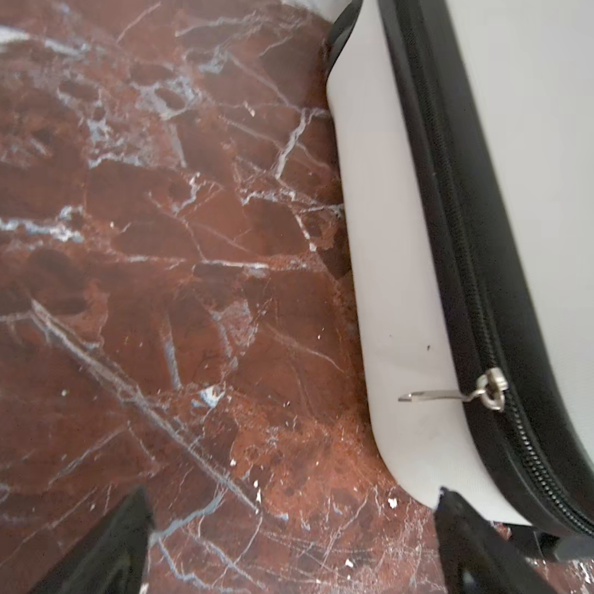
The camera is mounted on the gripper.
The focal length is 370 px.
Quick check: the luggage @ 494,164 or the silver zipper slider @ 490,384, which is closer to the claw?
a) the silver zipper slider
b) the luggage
a

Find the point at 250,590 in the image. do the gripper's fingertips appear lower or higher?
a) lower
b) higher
b

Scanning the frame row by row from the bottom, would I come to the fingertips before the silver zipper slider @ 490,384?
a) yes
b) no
a

